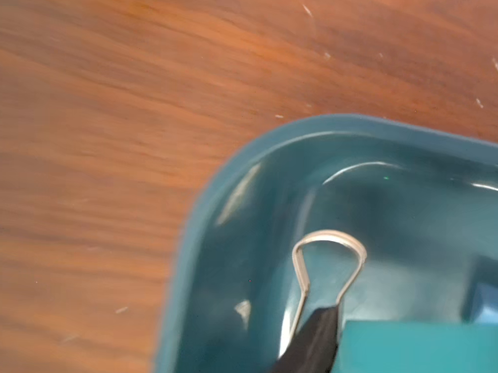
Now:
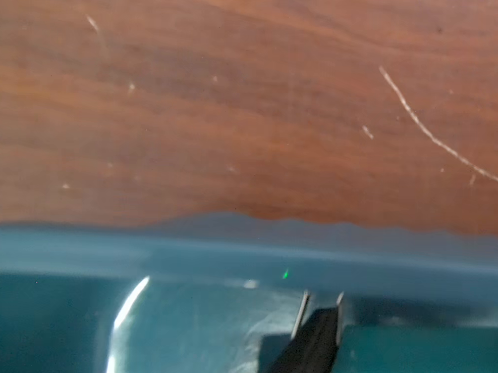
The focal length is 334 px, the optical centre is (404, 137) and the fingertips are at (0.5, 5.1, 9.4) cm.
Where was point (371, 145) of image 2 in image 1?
[480, 112]
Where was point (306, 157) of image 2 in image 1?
[435, 115]
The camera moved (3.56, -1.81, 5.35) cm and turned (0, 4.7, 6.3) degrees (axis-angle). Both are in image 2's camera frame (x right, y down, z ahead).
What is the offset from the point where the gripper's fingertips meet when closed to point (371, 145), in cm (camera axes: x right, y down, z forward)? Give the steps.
Match in image 1: (480, 112)
Lens distortion: small
Without the rotation = (480, 112) rotated by (0, -4.7, -6.3) degrees = (449, 106)
Disparity in x = 449 - 371 = 78 px
Pixels from centre = 449 - 404 = 45 px
Depth = (focal length * move right - pixels from centre * move ahead) / disparity = (334 * 3.56 - 45 * 5.35) / 78 = (1189.04 - 240.75) / 78 = 948.29 / 78 = 12.2 cm
Right of the camera = (x - centre x) * depth / focal length = (371 - 404) * 12.2 / 334 = -1.2 cm
Down from the camera = (y - centre y) * depth / focal length = (145 - 137) * 12.2 / 334 = 0.3 cm
From the fingertips = (right, down, depth) - fingertips = (-1.2, 0.3, 12.2) - (0.5, 5.1, 9.4) = (-1.7, -4.8, 2.8) cm
Between the fingers? no
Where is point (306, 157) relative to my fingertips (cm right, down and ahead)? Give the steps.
Match in image 1: (435, 115)
Lens distortion: small
Without the rotation = (435, 115) rotated by (0, -4.7, -6.3) degrees = (405, 113)
Disparity in x = 405 - 306 = 99 px
Pixels from centre = 405 - 404 = 1 px
Depth = (focal length * move right - pixels from centre * move ahead) / disparity = (334 * 3.56 - 1 * 5.35) / 99 = (1189.04 - 5.35) / 99 = 1183.69 / 99 = 12.0 cm
Right of the camera = (x - centre x) * depth / focal length = (306 - 404) * 12.0 / 334 = -3.5 cm
Down from the camera = (y - centre y) * depth / focal length = (157 - 137) * 12.0 / 334 = 0.7 cm
From the fingertips = (right, down, depth) - fingertips = (-3.5, 0.7, 12.0) - (0.5, 5.1, 9.4) = (-4.0, -4.4, 2.6) cm
Between the fingers? no
